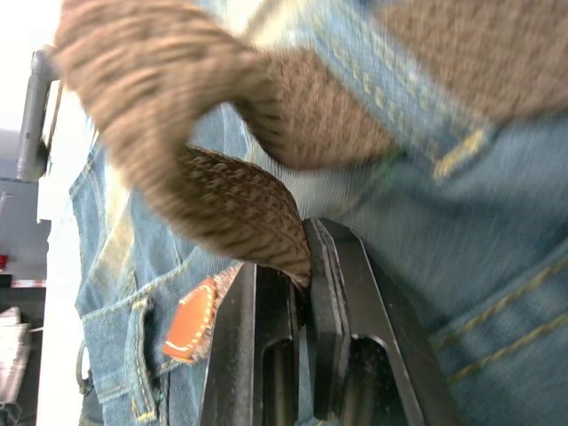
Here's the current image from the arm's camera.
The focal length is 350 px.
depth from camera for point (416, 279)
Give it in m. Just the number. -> 0.081
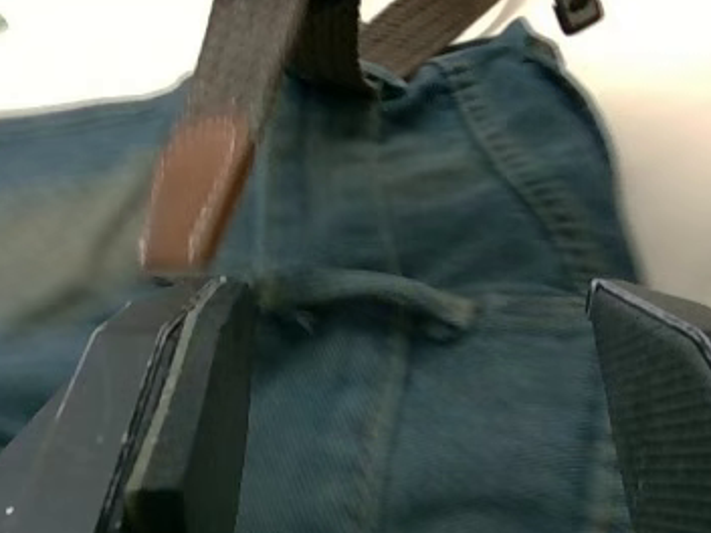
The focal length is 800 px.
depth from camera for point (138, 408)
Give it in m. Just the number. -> 0.065
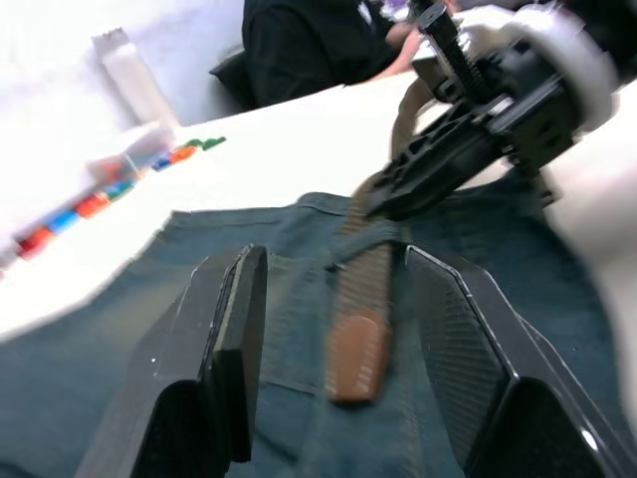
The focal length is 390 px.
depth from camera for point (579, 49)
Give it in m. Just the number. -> 0.156
